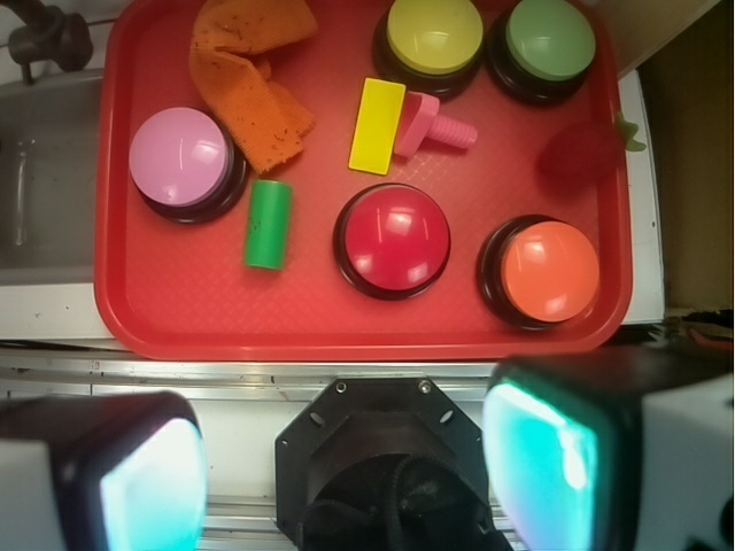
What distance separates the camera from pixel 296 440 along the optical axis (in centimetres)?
26.6

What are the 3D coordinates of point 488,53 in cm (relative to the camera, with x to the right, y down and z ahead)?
(11.0, -18.0, 28.8)

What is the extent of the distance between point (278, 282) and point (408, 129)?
0.146 m

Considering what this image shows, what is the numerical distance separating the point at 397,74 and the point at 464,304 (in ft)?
0.596

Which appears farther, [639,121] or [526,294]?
[639,121]

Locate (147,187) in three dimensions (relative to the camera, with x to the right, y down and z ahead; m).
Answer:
(-0.138, -0.064, 0.254)

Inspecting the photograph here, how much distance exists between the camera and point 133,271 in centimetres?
28.4

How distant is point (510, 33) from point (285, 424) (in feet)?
1.103

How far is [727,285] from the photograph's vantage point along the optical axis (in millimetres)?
262

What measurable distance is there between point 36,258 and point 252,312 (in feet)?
0.596

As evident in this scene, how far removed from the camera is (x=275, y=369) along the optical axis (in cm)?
28.3

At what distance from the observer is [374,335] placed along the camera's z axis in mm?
287

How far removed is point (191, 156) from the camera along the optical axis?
0.256 meters

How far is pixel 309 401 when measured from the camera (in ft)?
0.933

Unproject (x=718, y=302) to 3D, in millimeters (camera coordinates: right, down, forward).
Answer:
(290, 17, 269)

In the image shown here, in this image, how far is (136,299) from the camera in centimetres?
28.3

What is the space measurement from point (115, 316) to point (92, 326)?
0.033m

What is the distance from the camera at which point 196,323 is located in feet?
0.931

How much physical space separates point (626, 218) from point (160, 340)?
1.223 feet
